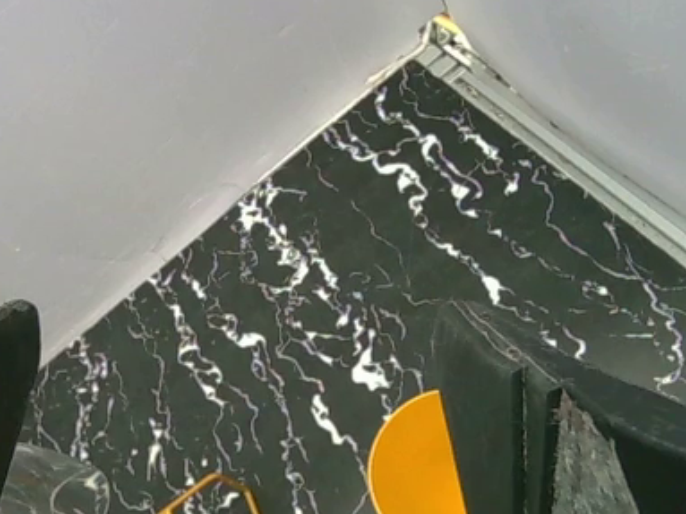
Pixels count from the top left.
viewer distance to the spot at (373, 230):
68.2 centimeters
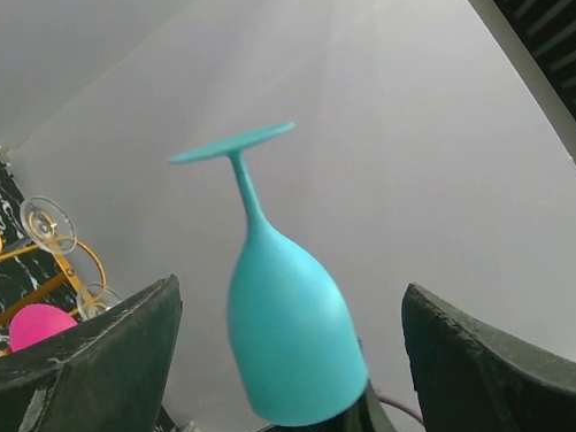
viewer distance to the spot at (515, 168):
78.5 centimeters
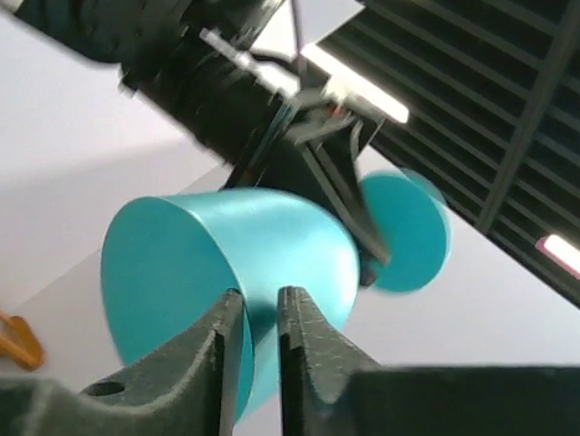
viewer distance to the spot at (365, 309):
75.8 centimeters
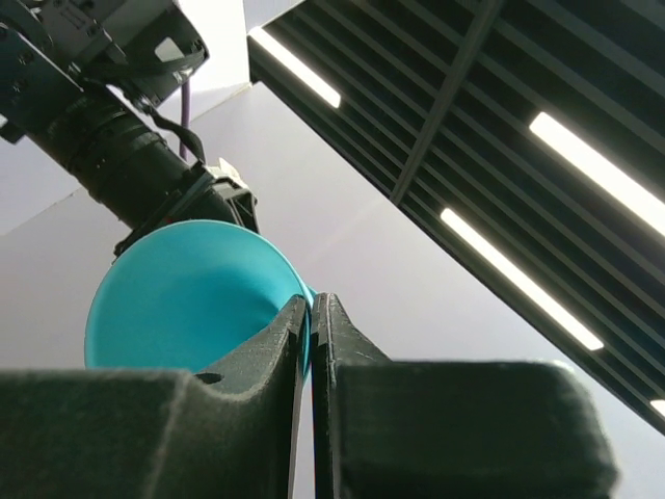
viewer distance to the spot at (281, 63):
266.4 centimeters
